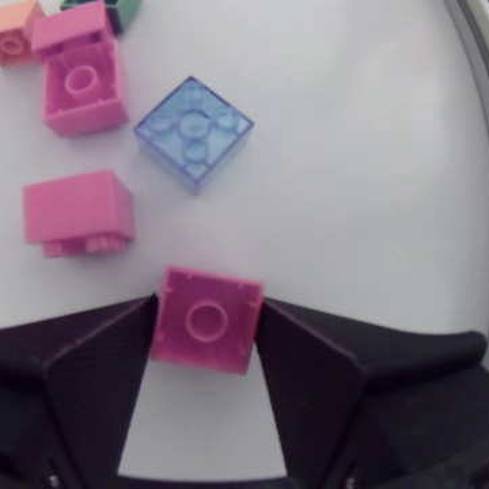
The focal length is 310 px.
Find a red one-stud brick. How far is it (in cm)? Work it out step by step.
Location: (205, 315)
Edges: (159, 312), (255, 330)
Apparent size = sqrt((255 - 159)^2 + (330 - 312)^2) = 98 px
Physical size: about 3.0 cm
Distance = focal length * physical size / apparent size = 310 * 3.0 / 98 = 9.5 cm
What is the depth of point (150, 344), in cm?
9.3
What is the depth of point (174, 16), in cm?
13.1
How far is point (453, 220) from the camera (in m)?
0.122
